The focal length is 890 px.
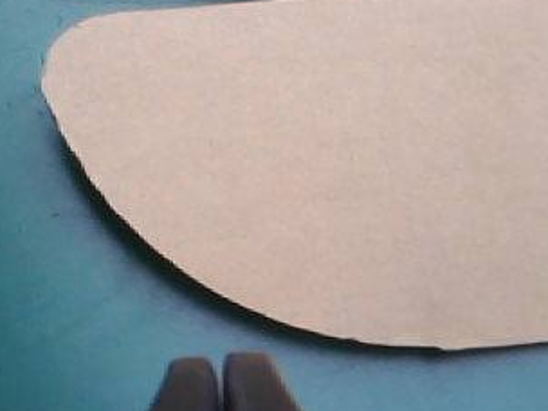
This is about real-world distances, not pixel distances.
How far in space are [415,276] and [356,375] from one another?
0.099ft

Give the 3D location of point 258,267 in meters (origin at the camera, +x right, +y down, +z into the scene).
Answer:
(-0.004, 0.016, 0.225)

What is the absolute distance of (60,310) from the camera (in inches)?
8.48

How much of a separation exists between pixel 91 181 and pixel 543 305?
0.12 meters

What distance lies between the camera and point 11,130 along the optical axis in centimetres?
22.9

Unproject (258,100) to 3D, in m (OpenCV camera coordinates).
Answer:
(-0.004, -0.029, 0.241)

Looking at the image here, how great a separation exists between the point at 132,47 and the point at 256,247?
0.07 metres

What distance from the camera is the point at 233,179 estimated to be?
0.763ft

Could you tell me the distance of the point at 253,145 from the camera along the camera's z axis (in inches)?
9.31

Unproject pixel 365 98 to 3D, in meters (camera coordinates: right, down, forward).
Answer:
(0.025, -0.029, 0.245)

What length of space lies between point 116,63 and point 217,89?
1.11 inches

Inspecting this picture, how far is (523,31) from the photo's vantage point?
0.26 m

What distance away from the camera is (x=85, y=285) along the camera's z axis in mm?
218

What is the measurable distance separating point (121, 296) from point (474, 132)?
0.344ft

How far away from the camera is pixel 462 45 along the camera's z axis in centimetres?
25.4

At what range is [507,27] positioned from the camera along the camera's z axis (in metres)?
0.26

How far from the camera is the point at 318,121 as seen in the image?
241 mm

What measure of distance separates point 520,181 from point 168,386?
0.526ft
